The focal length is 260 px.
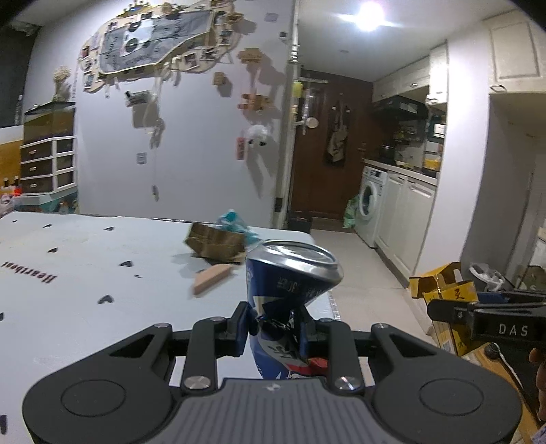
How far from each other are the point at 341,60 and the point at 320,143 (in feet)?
3.713

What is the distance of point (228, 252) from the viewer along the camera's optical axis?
472 mm

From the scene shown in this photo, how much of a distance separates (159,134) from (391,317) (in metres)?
1.777

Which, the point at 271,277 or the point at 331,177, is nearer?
the point at 271,277

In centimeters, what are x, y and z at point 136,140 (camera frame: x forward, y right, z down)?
(105.5, -68.1, -54.4)

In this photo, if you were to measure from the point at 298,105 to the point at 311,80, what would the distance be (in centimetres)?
37.3

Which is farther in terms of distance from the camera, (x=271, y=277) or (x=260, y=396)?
(x=271, y=277)

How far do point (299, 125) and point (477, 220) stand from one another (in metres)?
2.326

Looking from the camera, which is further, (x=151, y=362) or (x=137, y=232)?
(x=137, y=232)

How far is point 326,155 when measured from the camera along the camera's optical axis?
3.066 meters

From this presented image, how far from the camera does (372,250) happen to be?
2.606 metres

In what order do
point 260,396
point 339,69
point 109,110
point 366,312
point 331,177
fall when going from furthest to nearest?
point 331,177 → point 339,69 → point 366,312 → point 109,110 → point 260,396

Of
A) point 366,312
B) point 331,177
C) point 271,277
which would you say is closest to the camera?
point 271,277

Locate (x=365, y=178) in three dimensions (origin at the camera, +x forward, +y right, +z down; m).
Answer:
(2.816, 1.102, -0.844)

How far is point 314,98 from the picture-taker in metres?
2.782

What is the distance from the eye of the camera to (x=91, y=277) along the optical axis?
373 millimetres

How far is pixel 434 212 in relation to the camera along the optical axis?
1.474 meters

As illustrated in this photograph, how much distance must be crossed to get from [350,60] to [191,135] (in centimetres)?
217.9

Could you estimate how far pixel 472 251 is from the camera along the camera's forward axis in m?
1.132

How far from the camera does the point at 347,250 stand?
2.555m

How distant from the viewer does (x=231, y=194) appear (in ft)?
3.831

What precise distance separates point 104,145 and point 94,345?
1252 millimetres

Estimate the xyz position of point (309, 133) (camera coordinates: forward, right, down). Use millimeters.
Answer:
(2949, 463, -1456)
